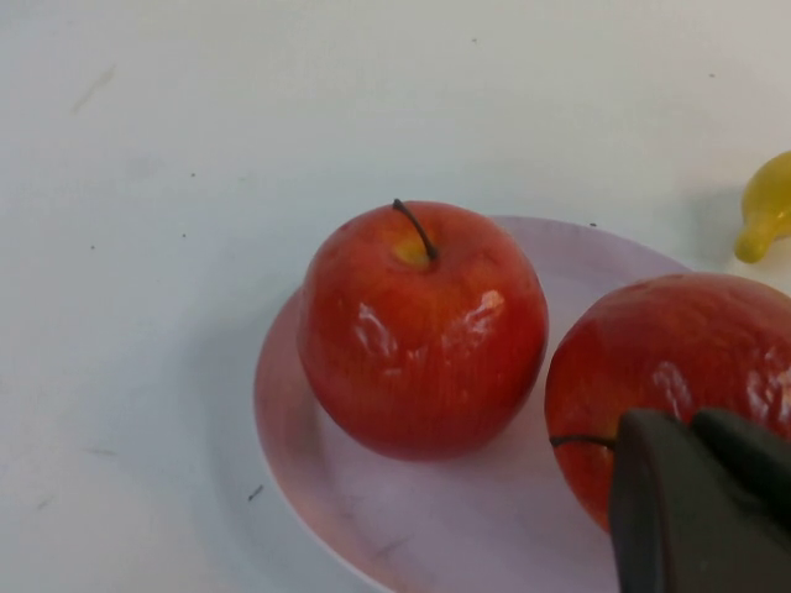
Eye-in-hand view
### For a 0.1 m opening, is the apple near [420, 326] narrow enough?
yes

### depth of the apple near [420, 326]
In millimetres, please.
206

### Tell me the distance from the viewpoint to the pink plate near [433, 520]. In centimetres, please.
23.3

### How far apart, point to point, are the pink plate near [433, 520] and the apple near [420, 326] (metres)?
0.067

